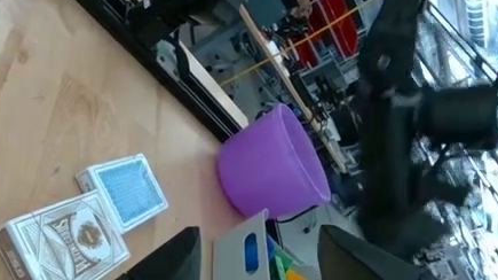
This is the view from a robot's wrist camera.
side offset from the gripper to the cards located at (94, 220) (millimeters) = left 114
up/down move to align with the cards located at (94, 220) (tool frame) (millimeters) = down 82
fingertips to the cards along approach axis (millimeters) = 169
